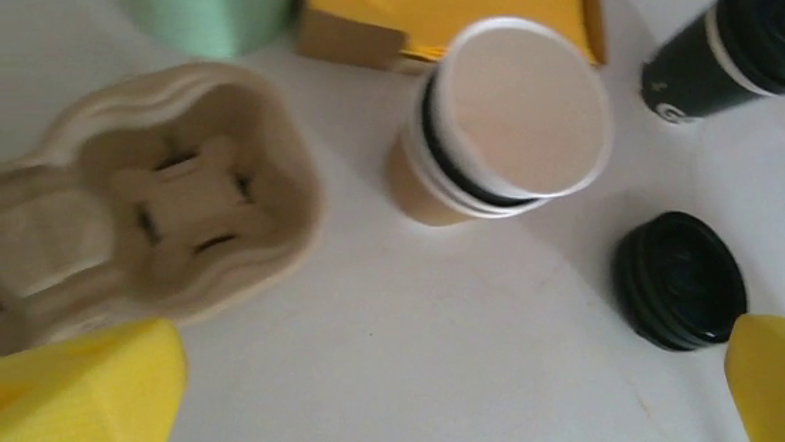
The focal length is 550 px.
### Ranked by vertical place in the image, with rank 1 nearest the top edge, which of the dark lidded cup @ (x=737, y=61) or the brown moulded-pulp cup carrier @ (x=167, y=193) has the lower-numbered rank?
The dark lidded cup

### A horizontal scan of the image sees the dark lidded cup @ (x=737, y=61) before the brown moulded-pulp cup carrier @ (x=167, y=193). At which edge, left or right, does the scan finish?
Left

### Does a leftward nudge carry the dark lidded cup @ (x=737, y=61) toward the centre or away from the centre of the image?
Toward the centre

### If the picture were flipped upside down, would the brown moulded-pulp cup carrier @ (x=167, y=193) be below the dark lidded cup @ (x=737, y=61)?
No

